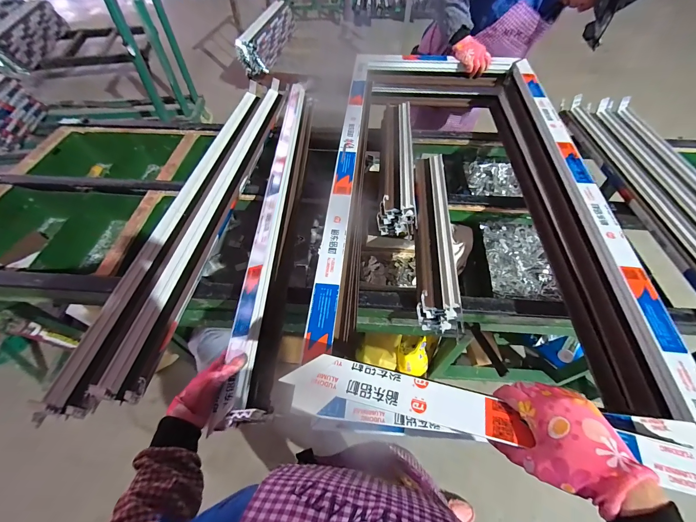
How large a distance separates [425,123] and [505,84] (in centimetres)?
37.5

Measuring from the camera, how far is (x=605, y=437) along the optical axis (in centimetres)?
29.2

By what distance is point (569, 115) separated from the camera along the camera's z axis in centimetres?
109.5

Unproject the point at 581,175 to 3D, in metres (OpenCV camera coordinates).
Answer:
(0.542, -0.198, 0.694)

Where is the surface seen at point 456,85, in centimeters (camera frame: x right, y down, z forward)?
(39.4, -63.6, 108.6)

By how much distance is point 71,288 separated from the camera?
2.466 feet

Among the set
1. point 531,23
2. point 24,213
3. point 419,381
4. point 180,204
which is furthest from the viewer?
point 531,23

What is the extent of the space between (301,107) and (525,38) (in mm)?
812

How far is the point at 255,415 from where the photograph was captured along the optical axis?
0.468 meters

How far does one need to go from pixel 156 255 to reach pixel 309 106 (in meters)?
0.765

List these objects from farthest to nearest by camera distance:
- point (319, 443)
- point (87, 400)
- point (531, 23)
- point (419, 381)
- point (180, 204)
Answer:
point (319, 443)
point (531, 23)
point (180, 204)
point (87, 400)
point (419, 381)

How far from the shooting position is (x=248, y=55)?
2.381 metres

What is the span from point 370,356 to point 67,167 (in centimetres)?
125.8

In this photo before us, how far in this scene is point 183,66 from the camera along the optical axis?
207.8 centimetres

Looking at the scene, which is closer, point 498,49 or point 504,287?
point 504,287

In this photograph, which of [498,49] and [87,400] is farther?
[498,49]

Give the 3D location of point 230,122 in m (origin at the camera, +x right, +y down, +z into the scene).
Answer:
(-0.390, -0.460, 0.995)

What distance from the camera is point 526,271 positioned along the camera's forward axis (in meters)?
0.936

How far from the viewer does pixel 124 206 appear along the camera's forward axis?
102.5 centimetres

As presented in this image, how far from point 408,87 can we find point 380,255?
2.112 feet

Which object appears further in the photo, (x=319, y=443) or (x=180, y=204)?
(x=319, y=443)

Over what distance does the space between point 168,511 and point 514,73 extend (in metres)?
1.397

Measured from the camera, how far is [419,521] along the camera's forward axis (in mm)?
240
